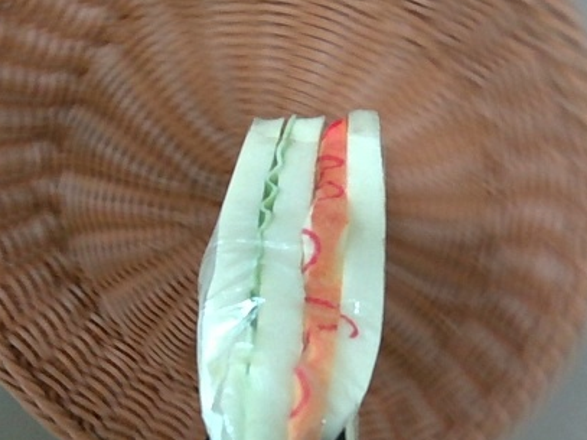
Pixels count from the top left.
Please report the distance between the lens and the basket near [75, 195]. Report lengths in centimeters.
It's about 29.0 centimeters away.
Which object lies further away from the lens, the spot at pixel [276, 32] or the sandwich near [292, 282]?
It would be the spot at pixel [276, 32].
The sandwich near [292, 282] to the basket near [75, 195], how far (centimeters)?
Roughly 18.6 centimeters.
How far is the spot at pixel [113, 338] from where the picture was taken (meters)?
0.296 meters or so.
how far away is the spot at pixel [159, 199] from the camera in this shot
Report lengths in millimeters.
Around 288 millimeters.
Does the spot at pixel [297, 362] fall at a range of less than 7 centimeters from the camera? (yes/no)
No
